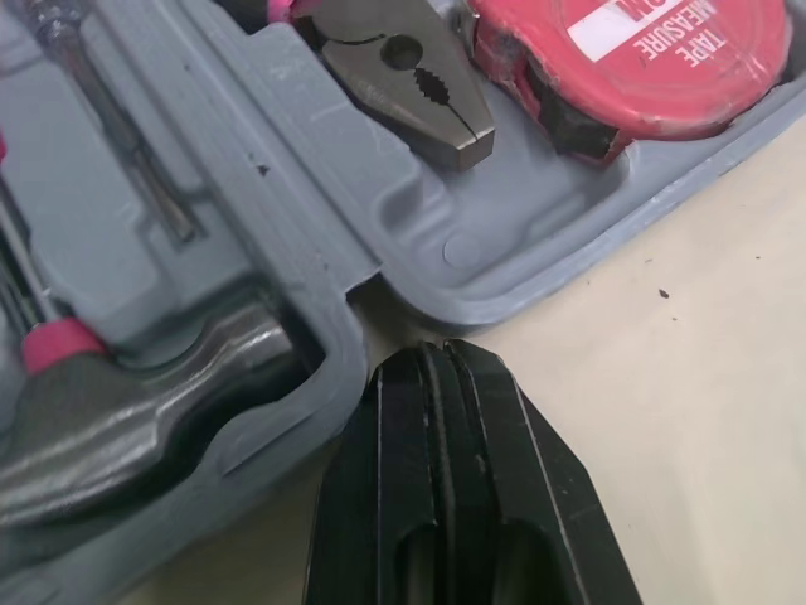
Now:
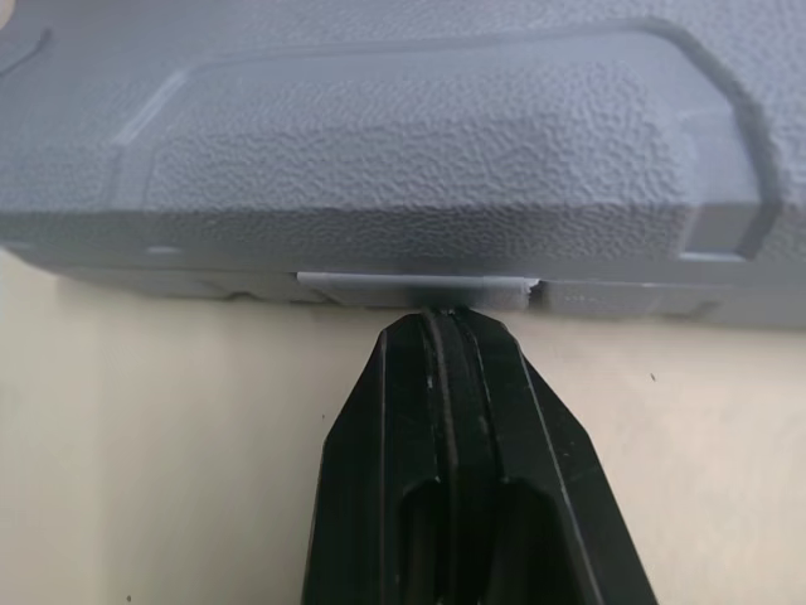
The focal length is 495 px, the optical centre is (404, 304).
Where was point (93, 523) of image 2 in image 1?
out of view
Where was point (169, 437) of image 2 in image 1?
out of view
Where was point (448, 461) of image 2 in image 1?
on the gripper
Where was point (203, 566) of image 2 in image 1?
out of view
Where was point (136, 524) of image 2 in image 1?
out of view
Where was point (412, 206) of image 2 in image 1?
moved
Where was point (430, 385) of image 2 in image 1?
on the gripper
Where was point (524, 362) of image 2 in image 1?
on the gripper
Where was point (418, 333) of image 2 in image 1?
on the gripper
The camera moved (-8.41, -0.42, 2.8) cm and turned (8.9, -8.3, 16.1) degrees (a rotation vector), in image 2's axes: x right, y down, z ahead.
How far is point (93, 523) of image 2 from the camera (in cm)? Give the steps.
In image 1: out of view, so can't triangulate
Depth by eye ≈ 10.4 cm
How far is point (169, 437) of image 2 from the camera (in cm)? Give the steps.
In image 1: out of view, so can't triangulate
Depth by eye ≈ 10.7 cm
